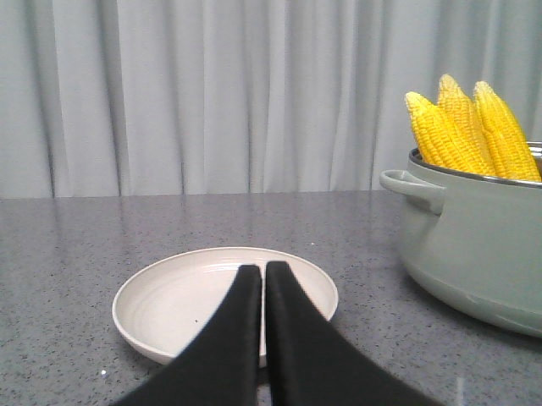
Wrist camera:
Between saying the corn near (514, 162) is on the photo's right and saying it is on the photo's left, which is accurate, the first or the second? -> The first
If the camera had to face away from the corn near (514, 162), which way would it rotate, left or right? -> Left
